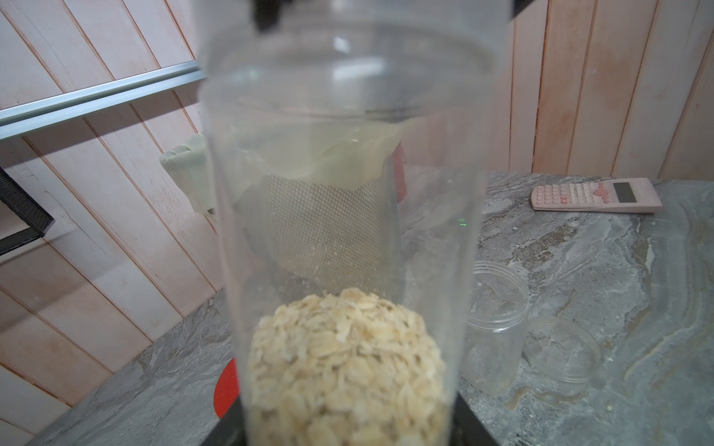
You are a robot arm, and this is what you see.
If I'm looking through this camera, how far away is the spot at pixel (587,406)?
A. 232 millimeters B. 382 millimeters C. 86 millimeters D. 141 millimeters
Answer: A
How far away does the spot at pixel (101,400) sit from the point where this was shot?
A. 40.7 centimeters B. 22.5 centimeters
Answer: A
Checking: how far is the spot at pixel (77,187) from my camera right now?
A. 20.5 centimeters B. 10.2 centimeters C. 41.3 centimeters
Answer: C
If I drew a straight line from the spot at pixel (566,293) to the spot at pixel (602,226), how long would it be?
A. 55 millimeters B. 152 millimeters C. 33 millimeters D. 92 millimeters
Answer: B
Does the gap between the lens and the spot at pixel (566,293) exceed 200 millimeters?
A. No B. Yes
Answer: B
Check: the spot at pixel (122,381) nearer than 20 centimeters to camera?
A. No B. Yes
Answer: A
